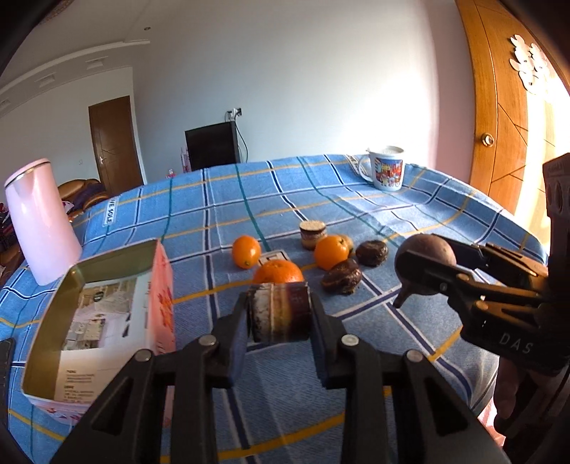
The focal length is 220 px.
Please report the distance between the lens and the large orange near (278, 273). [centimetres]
18.5cm
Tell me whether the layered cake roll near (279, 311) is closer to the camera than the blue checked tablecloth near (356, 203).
Yep
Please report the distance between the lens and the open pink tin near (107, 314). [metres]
0.180m
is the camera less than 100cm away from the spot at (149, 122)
Nope
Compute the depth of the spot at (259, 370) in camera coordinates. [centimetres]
13.9cm
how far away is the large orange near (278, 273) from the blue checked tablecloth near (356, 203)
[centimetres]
26.9cm
